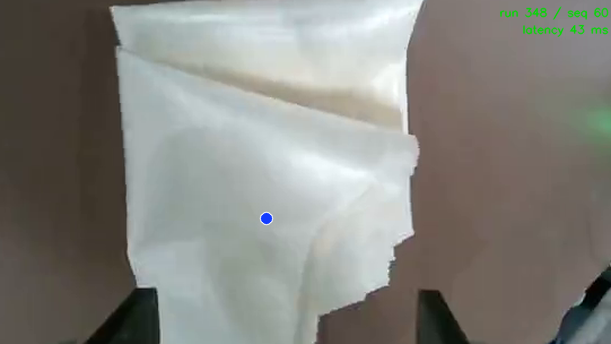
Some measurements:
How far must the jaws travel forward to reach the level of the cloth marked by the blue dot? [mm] 84 millimetres more.
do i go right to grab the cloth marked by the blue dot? No
